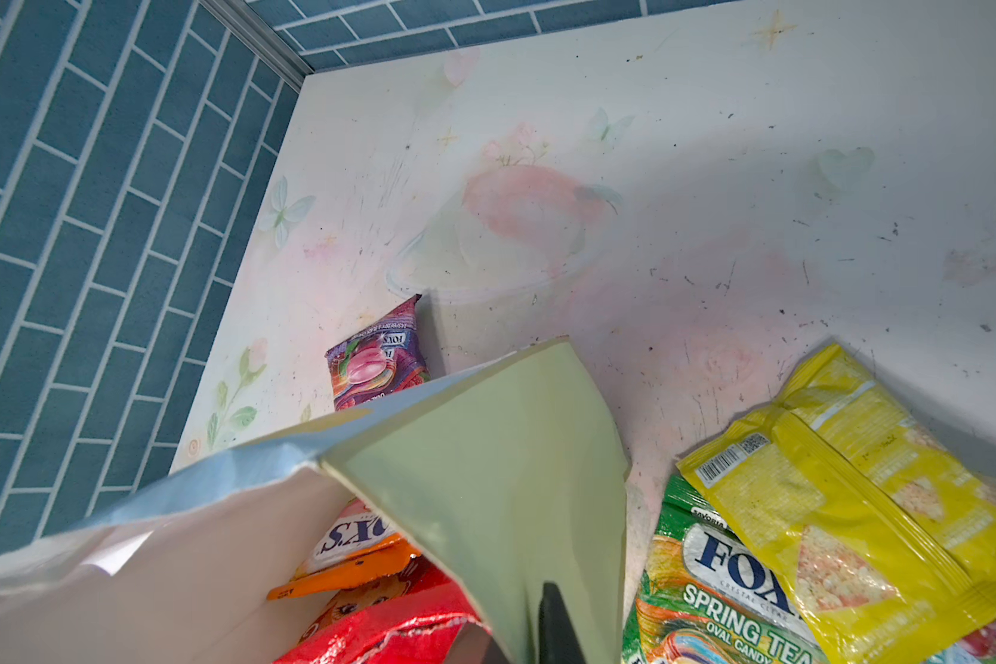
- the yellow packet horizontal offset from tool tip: right: 19.8 cm
